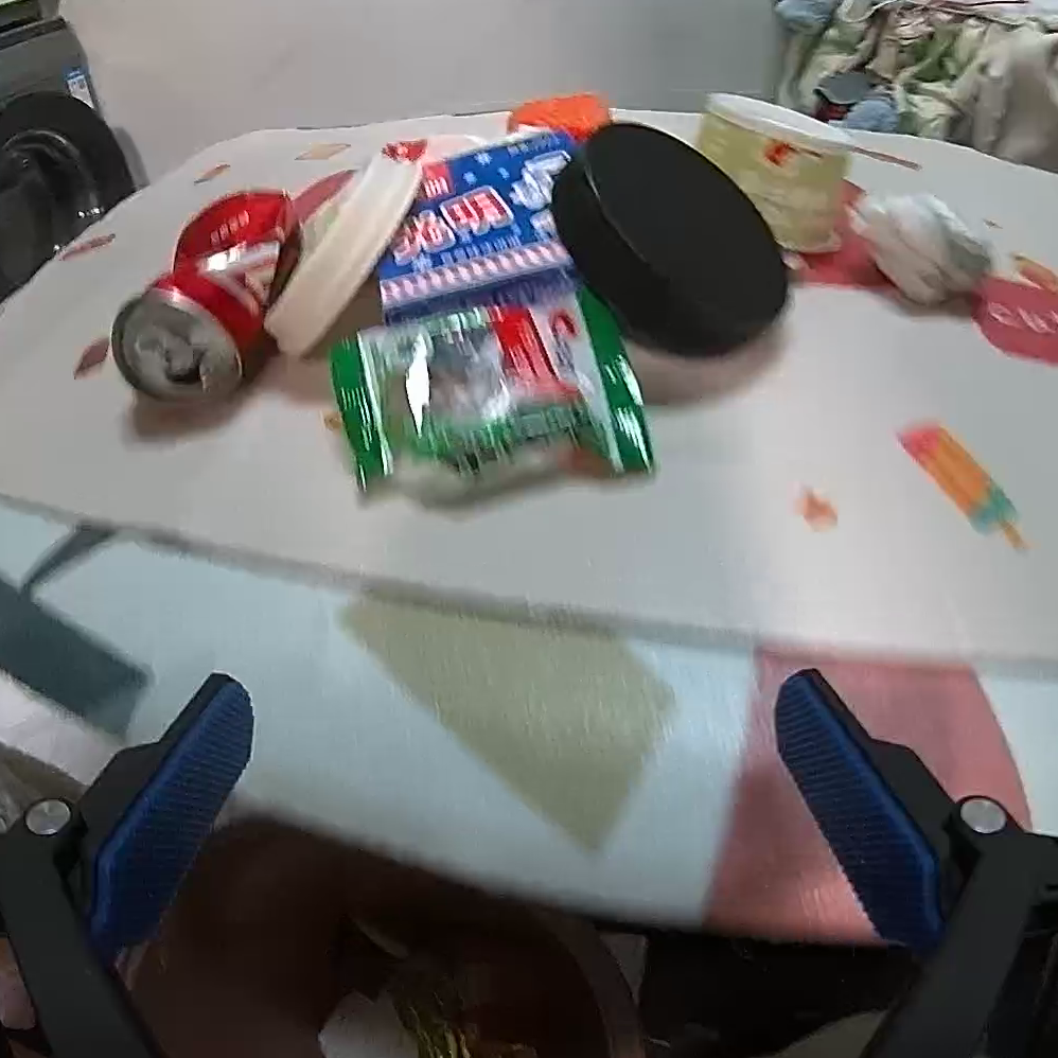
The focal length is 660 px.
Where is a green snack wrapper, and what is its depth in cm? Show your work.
Location: (495, 399)
Opposite edges: (342, 426), (634, 372)
Span in pixels = √((634 − 342)² + (426 − 372)²) = 297 px
Actual span ≈ 9.0 cm
Distance from the camera = focal length × actual span / span in pixels = 660 × 9.0 / 297 = 20.0 cm
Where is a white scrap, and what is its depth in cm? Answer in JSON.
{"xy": [368, 1040], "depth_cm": 33.9}
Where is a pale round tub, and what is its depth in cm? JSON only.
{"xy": [776, 160], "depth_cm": 23.5}
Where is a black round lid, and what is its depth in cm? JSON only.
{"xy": [670, 240], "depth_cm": 18.7}
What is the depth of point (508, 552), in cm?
17.0
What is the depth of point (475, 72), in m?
1.01
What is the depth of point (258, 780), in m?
0.14
